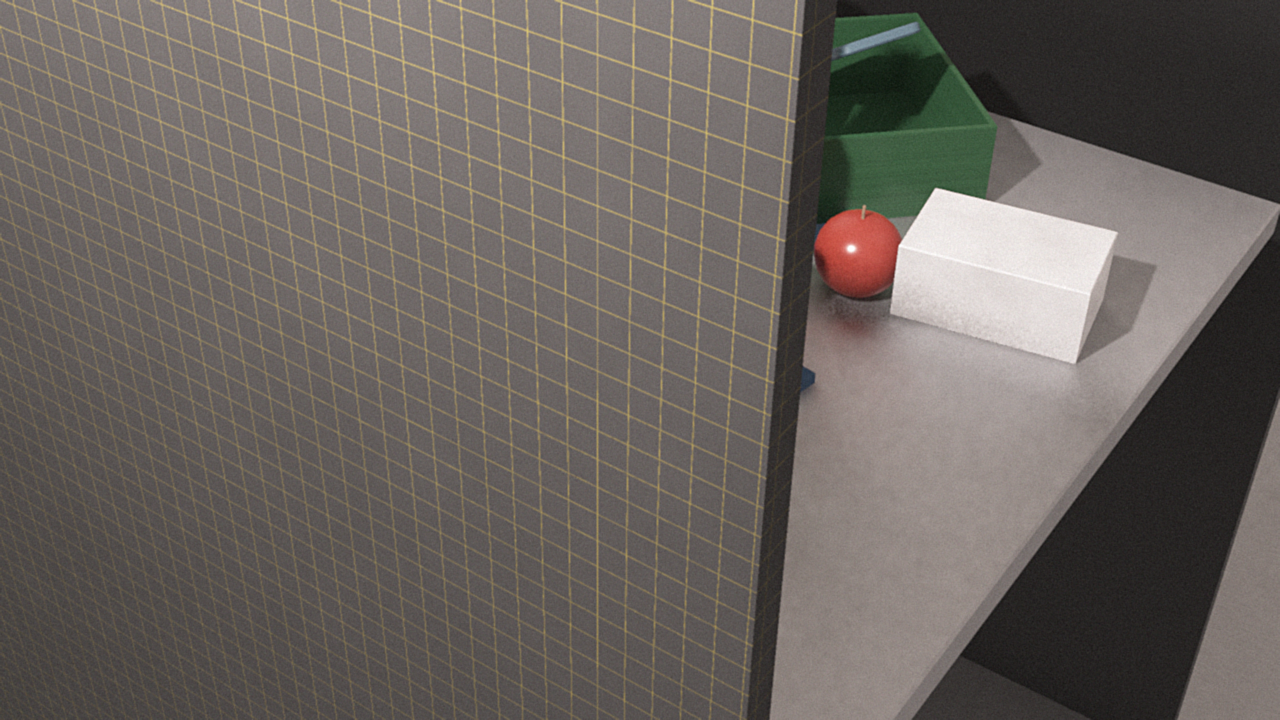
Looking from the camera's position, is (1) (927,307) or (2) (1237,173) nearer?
(1) (927,307)

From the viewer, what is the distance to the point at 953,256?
3.759ft

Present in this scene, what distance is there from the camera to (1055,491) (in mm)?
1042

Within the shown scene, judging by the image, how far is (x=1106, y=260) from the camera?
1.152m

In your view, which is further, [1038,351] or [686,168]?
[1038,351]

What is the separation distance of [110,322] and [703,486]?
1.149ft

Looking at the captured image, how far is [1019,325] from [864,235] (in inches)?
4.92

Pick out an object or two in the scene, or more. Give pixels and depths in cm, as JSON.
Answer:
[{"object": "phone", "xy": [875, 40], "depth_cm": 124.4}]

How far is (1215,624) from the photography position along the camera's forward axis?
2148 mm

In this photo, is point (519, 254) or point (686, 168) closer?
point (686, 168)

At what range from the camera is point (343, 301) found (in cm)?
68.1

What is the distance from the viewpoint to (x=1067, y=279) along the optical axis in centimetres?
112.5

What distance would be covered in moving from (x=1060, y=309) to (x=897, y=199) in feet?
0.661

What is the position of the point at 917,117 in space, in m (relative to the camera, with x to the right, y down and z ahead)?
(0.238, -0.208, 1.419)

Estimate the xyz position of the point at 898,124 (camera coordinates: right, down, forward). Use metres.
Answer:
(0.220, -0.201, 1.409)

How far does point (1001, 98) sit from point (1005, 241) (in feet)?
1.778

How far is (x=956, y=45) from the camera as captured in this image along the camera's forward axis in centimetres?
166.2

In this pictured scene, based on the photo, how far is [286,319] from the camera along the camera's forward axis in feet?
2.339
